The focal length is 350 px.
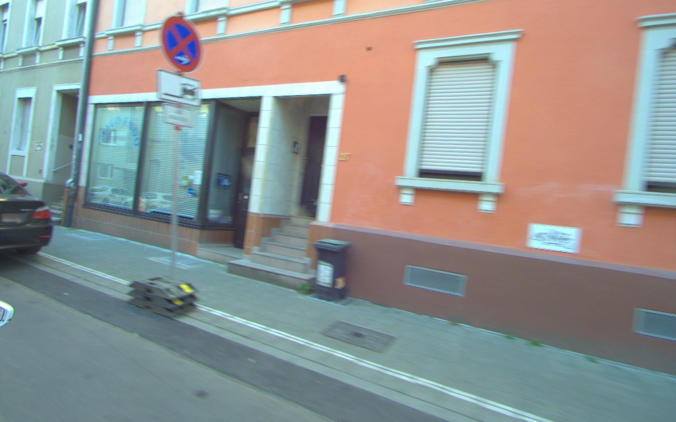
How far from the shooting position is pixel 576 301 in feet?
14.5

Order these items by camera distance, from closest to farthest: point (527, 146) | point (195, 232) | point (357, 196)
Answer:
point (527, 146) → point (357, 196) → point (195, 232)

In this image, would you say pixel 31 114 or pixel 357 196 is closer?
pixel 357 196

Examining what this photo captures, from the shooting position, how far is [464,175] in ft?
17.3

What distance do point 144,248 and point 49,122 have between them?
612cm

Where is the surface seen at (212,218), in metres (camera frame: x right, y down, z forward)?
(-2.89, -0.03, 7.87)

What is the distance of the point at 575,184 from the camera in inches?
181

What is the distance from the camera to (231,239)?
27.1 ft

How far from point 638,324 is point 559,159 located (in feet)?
7.02

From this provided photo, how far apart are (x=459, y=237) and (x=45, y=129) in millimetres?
12460

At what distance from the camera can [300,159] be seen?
25.4ft

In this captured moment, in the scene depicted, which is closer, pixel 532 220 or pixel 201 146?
pixel 532 220

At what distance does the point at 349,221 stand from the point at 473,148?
7.44 feet

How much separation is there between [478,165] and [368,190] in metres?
1.75

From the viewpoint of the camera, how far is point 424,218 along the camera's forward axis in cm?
543

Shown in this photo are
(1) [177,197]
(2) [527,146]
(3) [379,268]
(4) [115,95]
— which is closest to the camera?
(2) [527,146]

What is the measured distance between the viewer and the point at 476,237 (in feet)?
16.8

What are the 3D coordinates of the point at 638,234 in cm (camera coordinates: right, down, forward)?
(369, 17, 429)

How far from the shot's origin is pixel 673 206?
4053 millimetres

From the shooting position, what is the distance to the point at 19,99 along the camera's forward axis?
1154 centimetres

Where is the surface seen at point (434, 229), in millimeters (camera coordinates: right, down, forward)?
(1464, 134, 5365)

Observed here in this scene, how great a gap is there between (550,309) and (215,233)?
21.6 feet

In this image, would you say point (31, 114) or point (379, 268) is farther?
point (31, 114)
